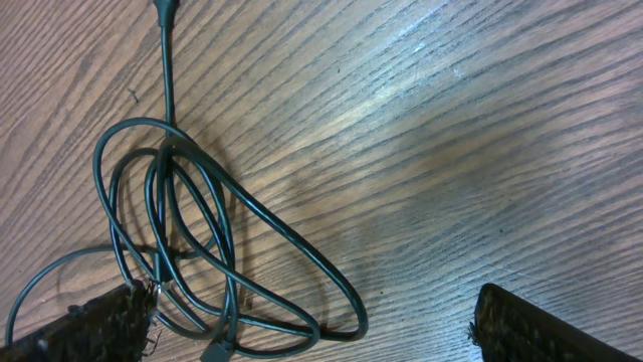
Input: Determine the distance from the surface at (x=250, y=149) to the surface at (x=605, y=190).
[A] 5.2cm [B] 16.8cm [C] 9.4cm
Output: B
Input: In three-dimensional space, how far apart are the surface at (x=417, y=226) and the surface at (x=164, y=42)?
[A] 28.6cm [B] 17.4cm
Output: B
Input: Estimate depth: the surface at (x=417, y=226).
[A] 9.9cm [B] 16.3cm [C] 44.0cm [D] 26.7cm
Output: B
